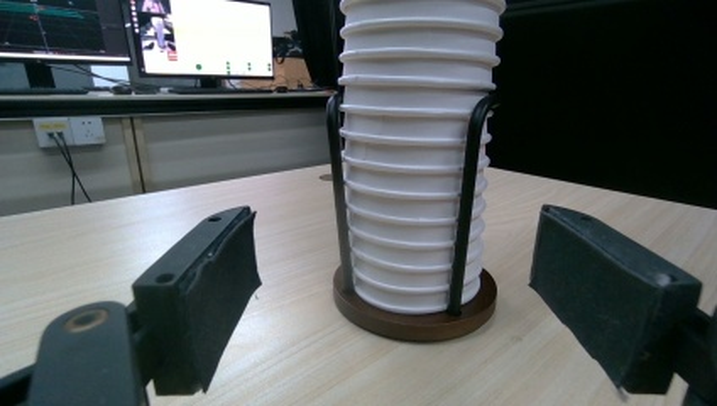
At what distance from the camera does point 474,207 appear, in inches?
~8 inches

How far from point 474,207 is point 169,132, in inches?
~55 inches

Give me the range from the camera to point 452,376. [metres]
~0.18 metres

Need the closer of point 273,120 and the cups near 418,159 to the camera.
the cups near 418,159

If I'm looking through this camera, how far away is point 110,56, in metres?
~1.48 metres

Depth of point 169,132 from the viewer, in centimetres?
~134 centimetres

